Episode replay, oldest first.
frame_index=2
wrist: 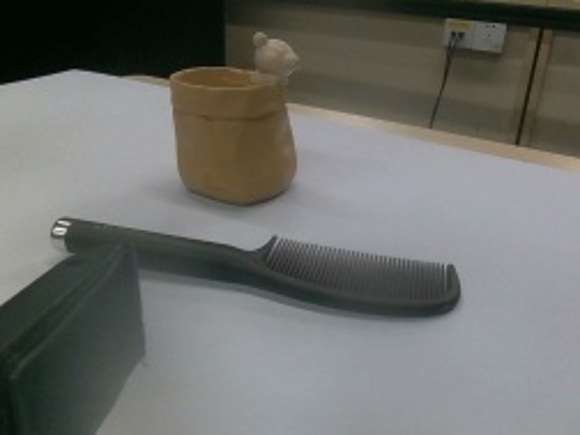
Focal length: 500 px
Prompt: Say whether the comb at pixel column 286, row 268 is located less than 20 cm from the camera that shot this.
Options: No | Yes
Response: No

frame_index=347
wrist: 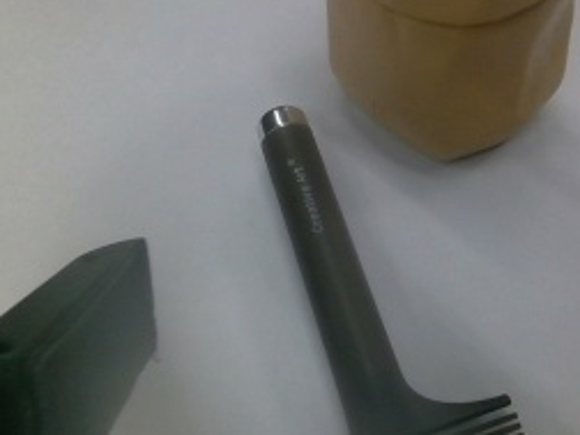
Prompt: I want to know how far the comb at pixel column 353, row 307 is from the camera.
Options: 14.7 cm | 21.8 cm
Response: 14.7 cm

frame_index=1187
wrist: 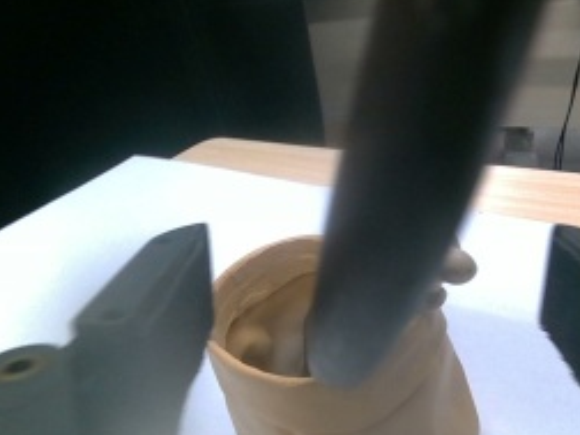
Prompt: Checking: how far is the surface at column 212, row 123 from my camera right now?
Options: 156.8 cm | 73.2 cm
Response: 156.8 cm

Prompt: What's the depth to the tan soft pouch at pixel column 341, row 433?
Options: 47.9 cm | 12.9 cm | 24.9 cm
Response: 12.9 cm

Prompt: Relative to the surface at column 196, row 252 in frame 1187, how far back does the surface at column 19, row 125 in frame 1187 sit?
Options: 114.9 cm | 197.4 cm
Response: 114.9 cm

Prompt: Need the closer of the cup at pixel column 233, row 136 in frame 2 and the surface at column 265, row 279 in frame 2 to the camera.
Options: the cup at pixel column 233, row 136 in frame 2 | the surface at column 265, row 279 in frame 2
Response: the surface at column 265, row 279 in frame 2

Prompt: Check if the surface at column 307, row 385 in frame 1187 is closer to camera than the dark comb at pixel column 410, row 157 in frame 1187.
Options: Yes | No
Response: No

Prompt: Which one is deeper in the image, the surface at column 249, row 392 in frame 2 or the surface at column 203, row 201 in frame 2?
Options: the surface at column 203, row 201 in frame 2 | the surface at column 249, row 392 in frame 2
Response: the surface at column 203, row 201 in frame 2

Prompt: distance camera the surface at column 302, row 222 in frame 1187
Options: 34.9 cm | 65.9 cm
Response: 34.9 cm

